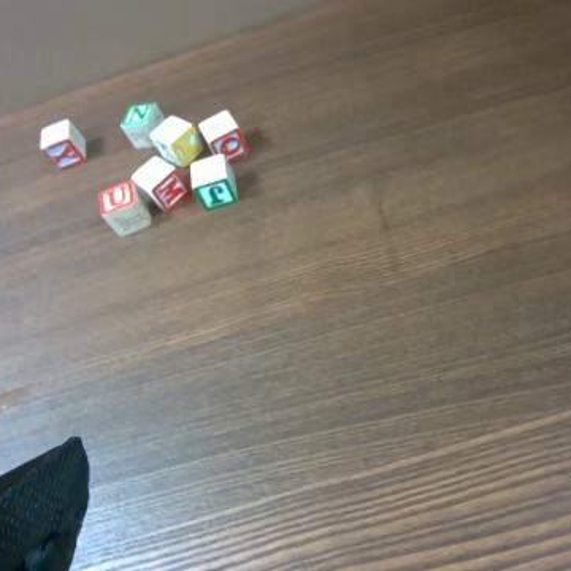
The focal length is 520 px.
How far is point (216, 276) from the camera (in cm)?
40.0
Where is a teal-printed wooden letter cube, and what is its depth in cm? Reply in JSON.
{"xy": [211, 175], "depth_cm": 42.0}
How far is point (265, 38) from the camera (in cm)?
55.9
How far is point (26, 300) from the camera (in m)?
0.43
